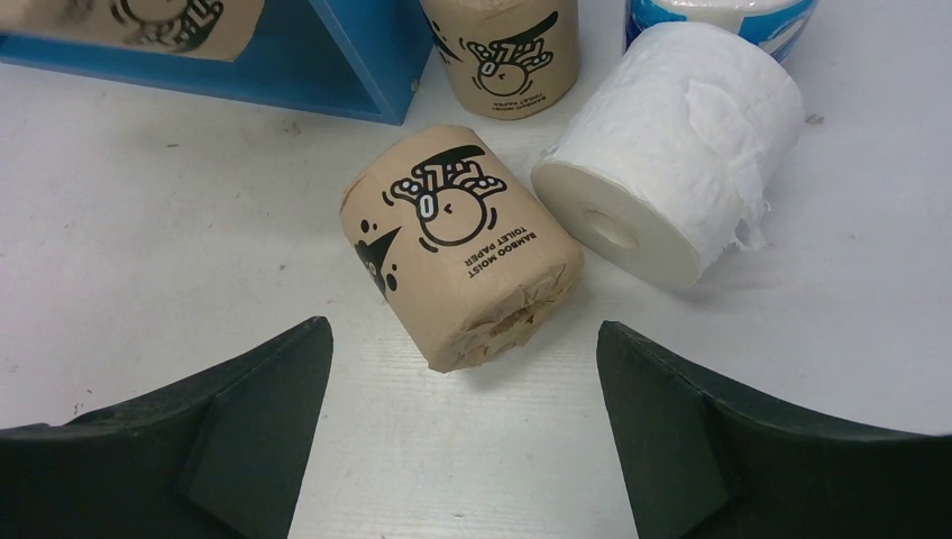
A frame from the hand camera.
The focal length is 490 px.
Operator: Ignore everything else; how wide is the printed tan roll located at [470, 257]? Tell me briefly.
Robot: That'd be about 10 cm.
Operator: How long is the printed tan roll located at [470, 257] please? Tell me briefly.
Robot: Approximately 14 cm.
Operator: If I'm looking through this camera, how far away is the printed tan roll located at [470, 257]? Tell me briefly.
Robot: About 24 cm from the camera.
Operator: Estimate the camera's range to the white roll located at [652, 174]. Tell me briefly.
Robot: Its depth is about 23 cm.
